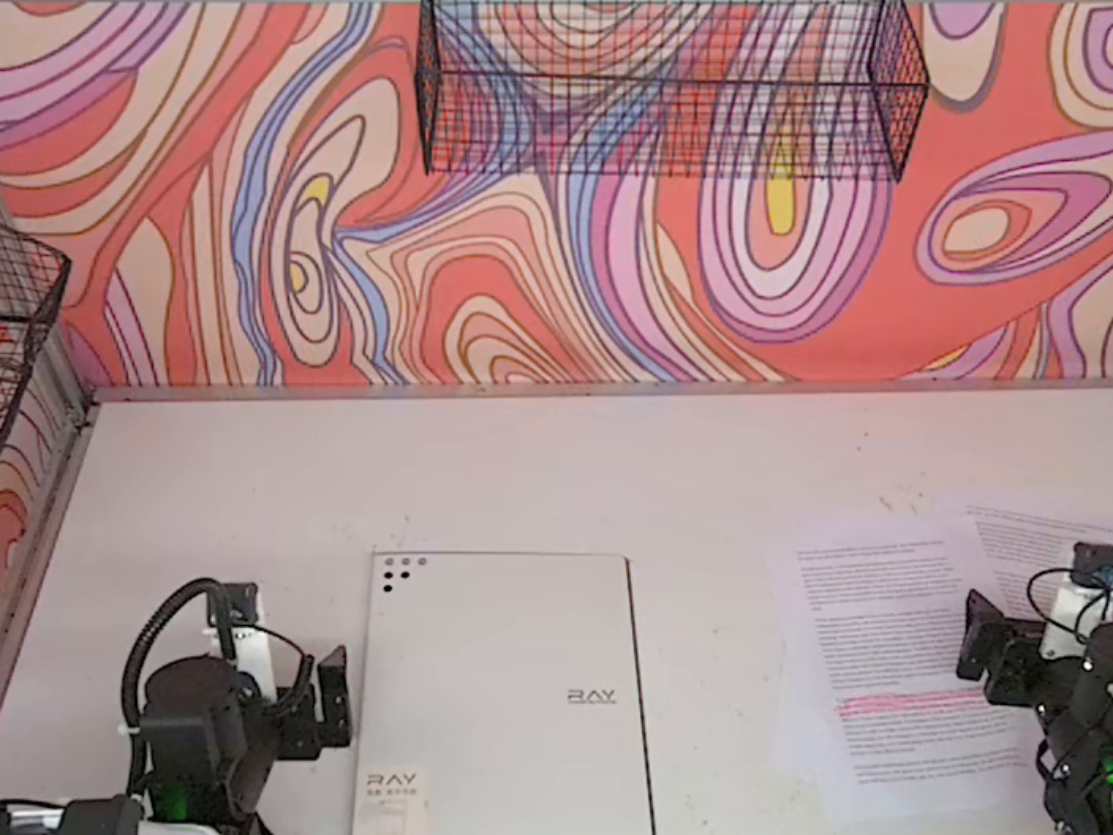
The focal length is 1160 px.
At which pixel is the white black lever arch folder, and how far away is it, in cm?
(500, 712), 99.6 cm
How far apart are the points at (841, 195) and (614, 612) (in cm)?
46.0
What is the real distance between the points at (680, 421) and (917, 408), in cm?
25.9
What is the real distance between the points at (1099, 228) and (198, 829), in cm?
99.1
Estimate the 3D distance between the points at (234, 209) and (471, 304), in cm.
24.9
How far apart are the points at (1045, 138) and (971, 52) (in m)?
0.121
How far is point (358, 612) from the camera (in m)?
1.047
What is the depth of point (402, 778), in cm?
92.4
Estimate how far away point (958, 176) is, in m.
1.105
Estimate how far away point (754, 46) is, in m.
1.002
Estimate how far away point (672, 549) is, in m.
1.100
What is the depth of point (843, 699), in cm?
100.2
